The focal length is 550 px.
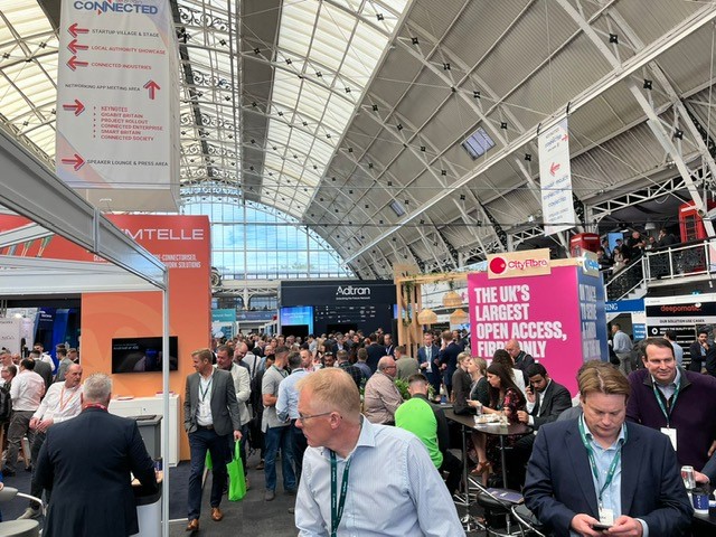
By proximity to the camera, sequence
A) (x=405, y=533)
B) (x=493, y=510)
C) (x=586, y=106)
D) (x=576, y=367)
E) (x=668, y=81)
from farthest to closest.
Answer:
(x=586, y=106) > (x=668, y=81) > (x=576, y=367) > (x=493, y=510) > (x=405, y=533)

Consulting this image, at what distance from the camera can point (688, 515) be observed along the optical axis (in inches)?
73.1

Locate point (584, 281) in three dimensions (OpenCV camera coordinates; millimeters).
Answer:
(3072, 174, 7422)

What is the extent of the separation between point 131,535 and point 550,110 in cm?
1319

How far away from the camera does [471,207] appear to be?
20719mm

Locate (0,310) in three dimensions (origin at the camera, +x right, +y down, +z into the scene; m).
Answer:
(-10.30, 1.21, 15.77)

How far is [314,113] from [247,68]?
4070 mm

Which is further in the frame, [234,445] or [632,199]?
[632,199]

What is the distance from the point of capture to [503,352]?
546 cm

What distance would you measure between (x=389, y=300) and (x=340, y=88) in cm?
772

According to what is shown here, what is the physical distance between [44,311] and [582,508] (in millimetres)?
21001

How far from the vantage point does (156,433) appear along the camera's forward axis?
213 inches

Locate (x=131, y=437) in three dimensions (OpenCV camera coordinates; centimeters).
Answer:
(-118, 88, 285)

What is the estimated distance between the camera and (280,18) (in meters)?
16.1

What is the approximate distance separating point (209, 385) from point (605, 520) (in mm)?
3659

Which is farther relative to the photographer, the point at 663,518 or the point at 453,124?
the point at 453,124

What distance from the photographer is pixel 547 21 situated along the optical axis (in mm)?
11750

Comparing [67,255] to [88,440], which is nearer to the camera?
[88,440]

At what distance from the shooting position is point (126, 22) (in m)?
5.62

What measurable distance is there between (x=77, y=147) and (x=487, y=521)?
493 centimetres

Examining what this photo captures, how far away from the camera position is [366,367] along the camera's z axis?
744cm

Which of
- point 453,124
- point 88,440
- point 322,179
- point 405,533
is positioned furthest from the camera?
point 322,179

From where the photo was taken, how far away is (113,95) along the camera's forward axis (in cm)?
550
